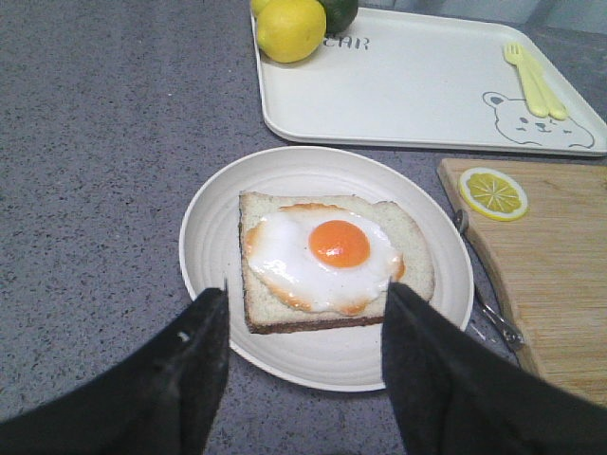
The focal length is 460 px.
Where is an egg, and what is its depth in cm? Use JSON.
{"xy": [327, 260], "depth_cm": 30.7}
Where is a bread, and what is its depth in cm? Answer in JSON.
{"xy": [268, 315], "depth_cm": 28.4}
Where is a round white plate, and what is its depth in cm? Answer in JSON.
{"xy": [336, 359], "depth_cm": 28.8}
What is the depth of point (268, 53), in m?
0.487
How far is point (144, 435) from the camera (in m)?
0.067
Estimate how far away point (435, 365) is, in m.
0.085
